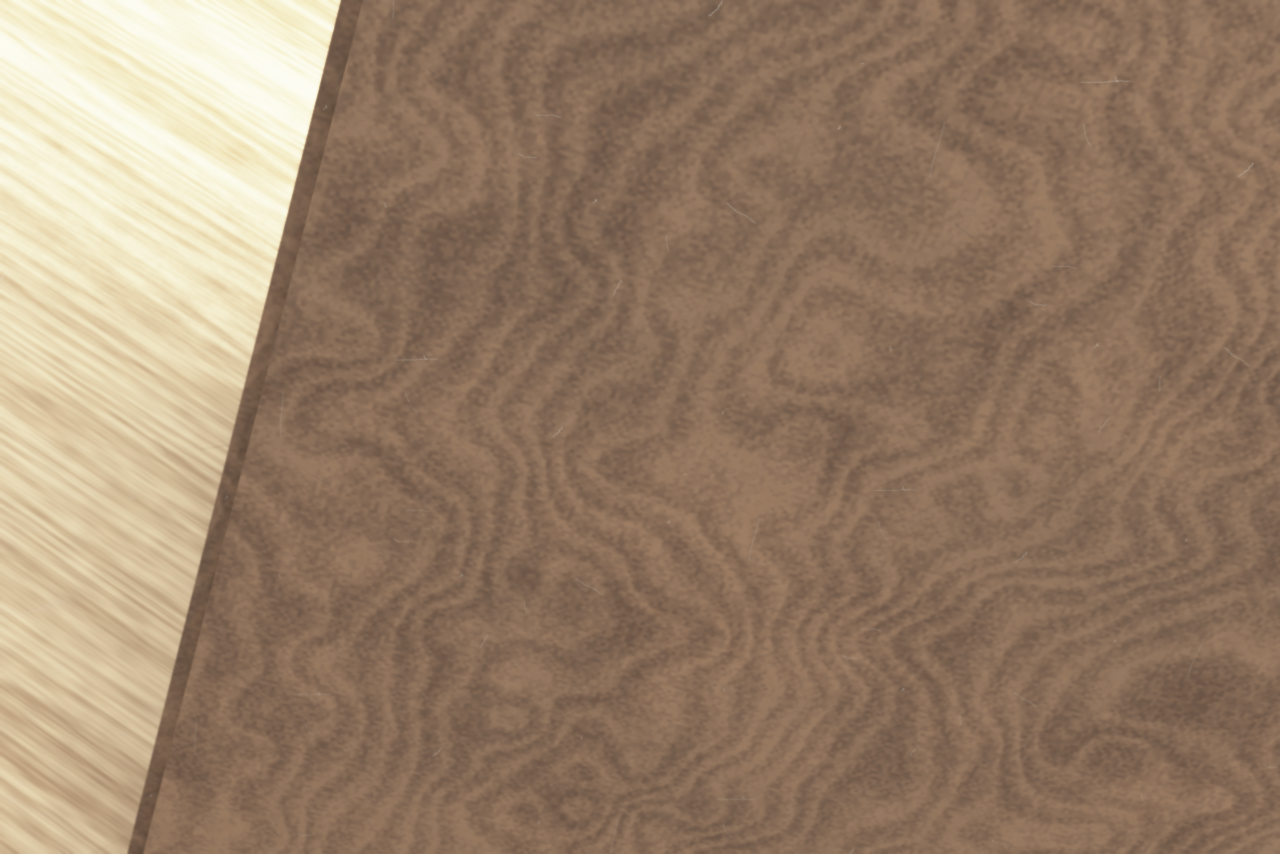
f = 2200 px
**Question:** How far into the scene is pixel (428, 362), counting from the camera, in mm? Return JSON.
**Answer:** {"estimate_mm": 390}

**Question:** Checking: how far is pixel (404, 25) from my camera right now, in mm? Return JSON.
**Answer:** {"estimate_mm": 348}

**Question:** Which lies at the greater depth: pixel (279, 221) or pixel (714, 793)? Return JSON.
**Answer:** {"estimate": "pixel (279, 221)"}

